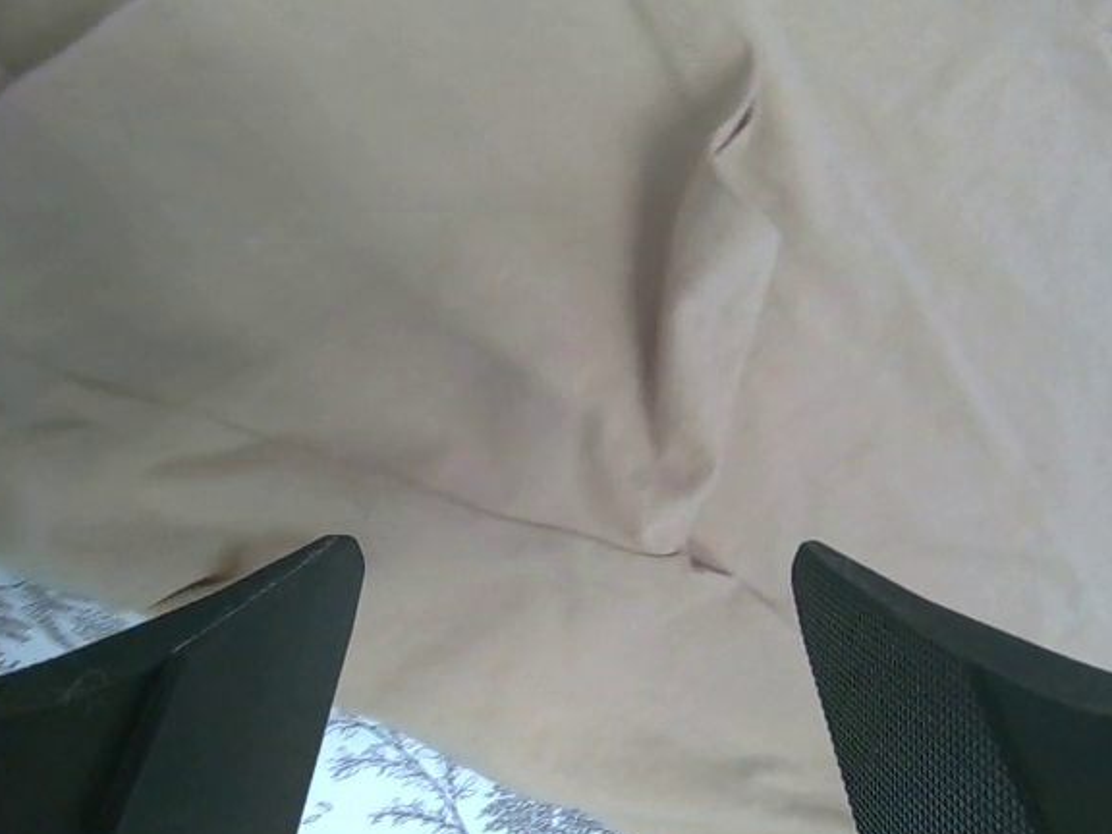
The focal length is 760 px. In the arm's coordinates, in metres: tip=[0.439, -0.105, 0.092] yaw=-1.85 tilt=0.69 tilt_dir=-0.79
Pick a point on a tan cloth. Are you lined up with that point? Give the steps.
Tan cloth: at (585, 304)
Where the gripper would land if lowered straight down: (473, 459)
Offset right in the image ≈ 0.033 m
Offset up in the image ≈ 0.044 m
Image right, in the arm's axes = (cos(yaw), sin(yaw)) = (cos(-1.85), sin(-1.85)) = (-0.276, -0.961)
Image up, in the arm's axes = (-sin(yaw), cos(yaw)) = (0.961, -0.276)
Move = offset right × image right + offset up × image up = 0.033 × (-0.276, -0.961) + 0.044 × (0.961, -0.276) = (0.033, -0.044) m
Target = tip + move = (0.439, -0.105) + (0.033, -0.044) = (0.472, -0.149) m
Length of the move = √(0.033² + (-0.044)²) = 0.055 m
Lined up (within 0.02 m)? 0.055 ≥ 0.02, so no
